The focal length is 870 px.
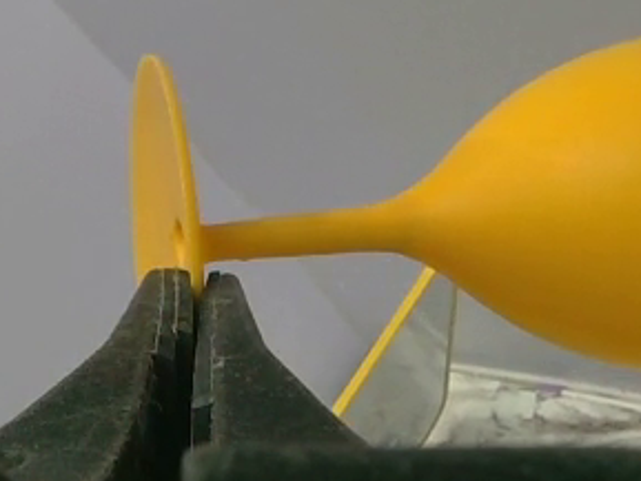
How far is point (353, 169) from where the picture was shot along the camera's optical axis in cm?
70.3

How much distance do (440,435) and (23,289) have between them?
392 mm

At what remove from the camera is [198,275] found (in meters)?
0.139

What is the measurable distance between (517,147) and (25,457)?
12.9 centimetres

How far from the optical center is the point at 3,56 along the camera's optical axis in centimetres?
72.8

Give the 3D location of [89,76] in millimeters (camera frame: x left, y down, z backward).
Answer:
(212, -151, -776)

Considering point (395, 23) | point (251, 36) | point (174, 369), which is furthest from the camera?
point (251, 36)

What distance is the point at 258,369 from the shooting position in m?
0.098

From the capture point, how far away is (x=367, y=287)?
2.867 feet

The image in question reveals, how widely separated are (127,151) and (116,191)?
0.039 metres

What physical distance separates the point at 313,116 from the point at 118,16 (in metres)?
0.197

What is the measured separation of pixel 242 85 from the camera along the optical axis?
69.3 centimetres

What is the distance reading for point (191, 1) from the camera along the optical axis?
63.4 cm

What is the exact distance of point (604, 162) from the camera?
0.170 m

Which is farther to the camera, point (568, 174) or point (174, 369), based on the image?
point (568, 174)

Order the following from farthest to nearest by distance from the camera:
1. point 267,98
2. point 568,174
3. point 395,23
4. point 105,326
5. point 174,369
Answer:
1. point 105,326
2. point 267,98
3. point 395,23
4. point 568,174
5. point 174,369

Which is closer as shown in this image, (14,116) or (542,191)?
(542,191)

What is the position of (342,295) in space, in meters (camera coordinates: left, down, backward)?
(-0.021, 0.056, -0.918)

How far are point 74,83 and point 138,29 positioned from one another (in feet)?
0.309

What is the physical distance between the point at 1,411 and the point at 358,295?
1.191 ft

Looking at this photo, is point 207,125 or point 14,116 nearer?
point 14,116

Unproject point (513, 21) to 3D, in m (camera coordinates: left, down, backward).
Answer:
(-0.103, -0.118, -0.471)

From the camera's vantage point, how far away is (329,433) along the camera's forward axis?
0.264ft
